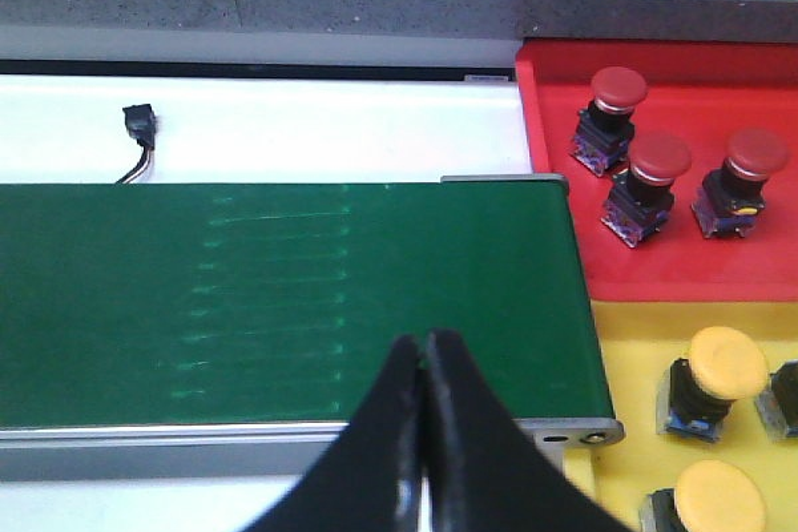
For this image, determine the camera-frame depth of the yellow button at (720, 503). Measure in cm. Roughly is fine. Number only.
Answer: 28
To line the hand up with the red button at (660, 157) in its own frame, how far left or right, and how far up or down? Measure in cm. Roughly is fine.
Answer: right by 14 and down by 4
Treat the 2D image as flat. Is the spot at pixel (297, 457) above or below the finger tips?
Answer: below
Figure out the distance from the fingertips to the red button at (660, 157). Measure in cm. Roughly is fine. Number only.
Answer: 33
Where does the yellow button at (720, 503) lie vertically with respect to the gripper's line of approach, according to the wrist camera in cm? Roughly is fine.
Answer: down by 14
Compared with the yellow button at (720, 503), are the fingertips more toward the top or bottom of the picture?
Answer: top
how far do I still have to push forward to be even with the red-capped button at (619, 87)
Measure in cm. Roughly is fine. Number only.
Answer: 35
